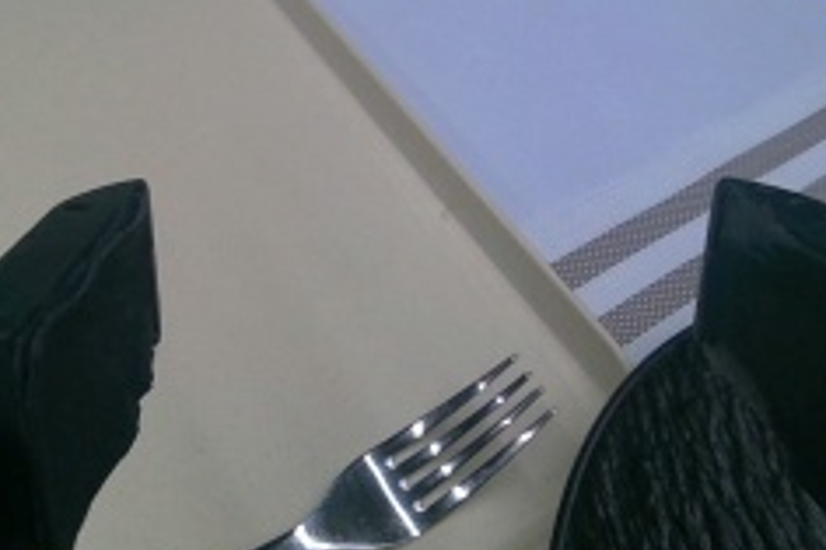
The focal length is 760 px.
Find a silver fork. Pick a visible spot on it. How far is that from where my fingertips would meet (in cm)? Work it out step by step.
Where the fingertips would meet: pixel (419, 222), depth ~ 11.2 cm
Silver fork: pixel (393, 495), depth ~ 19.6 cm
Ahead = object depth - fingertip depth = 19.6 - 11.2 = 8.4 cm
Right of the fingertips ~ 0.0 cm
Down from the fingertips ~ 7.5 cm
Distance = sqrt(ahead**2 + right**2 + down**2) = sqrt(8.4**2 + 0.0**2 + 7.5**2) = 11.3 cm
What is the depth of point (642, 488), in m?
0.185
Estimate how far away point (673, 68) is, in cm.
31.1
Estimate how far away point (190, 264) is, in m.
0.234
